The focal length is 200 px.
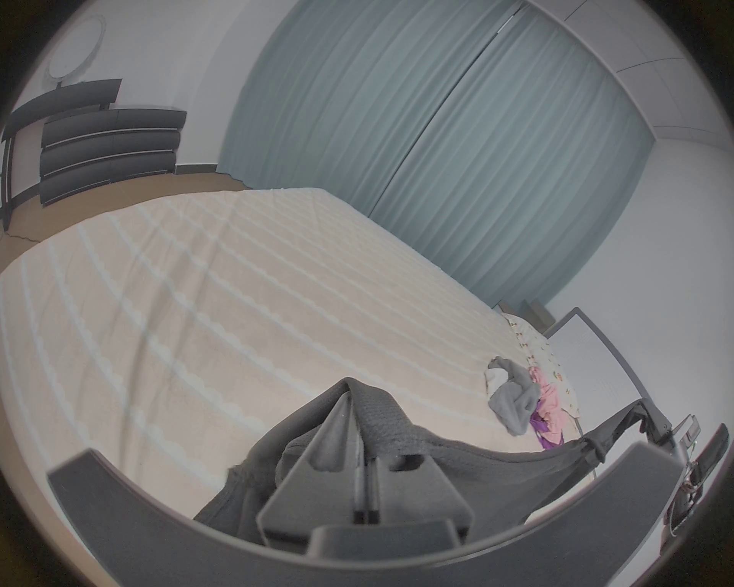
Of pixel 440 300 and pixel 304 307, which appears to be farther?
pixel 440 300

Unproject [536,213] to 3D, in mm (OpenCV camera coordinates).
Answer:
(1257, -593, 1116)

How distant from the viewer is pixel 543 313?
1313mm

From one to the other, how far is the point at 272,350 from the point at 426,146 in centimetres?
147.9

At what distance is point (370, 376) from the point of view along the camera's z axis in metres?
0.326

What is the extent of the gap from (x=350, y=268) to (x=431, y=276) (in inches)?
20.84

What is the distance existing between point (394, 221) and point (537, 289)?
1389mm

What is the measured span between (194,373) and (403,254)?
36.19 inches

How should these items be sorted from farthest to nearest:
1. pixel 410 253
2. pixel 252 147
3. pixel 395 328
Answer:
pixel 252 147, pixel 410 253, pixel 395 328

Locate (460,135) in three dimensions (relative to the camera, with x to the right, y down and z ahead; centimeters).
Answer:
(62.7, -106.0, 102.9)

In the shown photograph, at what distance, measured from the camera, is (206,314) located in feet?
0.788

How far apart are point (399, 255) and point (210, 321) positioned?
2.679ft

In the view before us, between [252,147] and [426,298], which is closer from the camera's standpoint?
[426,298]

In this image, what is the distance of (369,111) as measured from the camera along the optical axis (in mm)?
1081

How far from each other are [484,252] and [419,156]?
2.776 ft

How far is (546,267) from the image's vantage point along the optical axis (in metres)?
1.280

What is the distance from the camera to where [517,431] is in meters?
0.370

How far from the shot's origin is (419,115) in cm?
103.0

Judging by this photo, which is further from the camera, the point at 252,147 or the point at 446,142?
the point at 252,147

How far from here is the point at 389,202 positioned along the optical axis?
53.81 inches

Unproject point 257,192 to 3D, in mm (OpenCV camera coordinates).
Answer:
(-407, -375, 634)

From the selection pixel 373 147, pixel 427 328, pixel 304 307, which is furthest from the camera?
pixel 373 147

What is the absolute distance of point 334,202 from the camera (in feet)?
3.371
